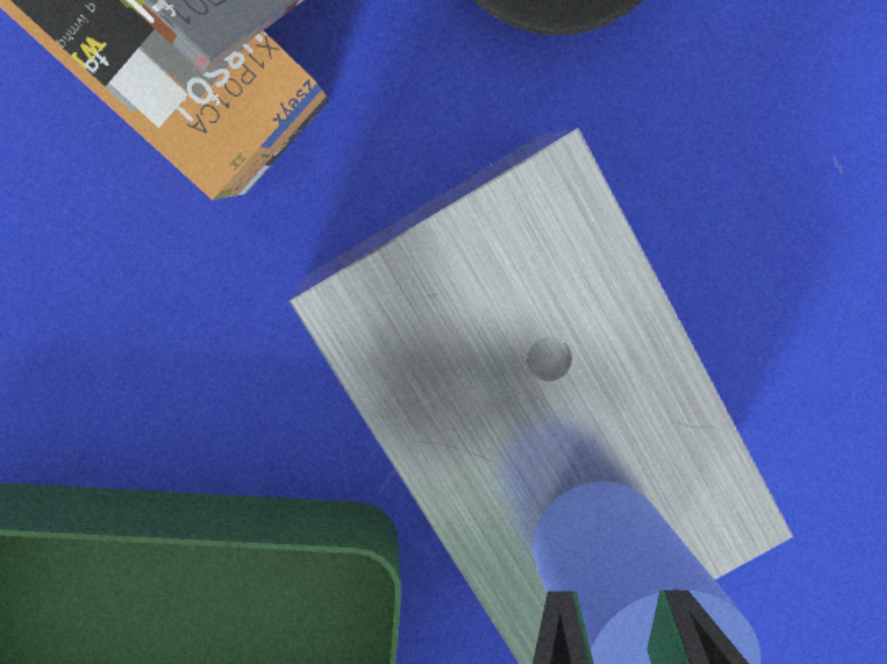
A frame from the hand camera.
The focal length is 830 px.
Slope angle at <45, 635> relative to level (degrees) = 0
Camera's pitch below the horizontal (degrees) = 78
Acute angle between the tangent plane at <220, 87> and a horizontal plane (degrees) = 0
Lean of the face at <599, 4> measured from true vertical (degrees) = 40
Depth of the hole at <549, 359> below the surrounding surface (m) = 0.004
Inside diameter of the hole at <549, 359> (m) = 0.011
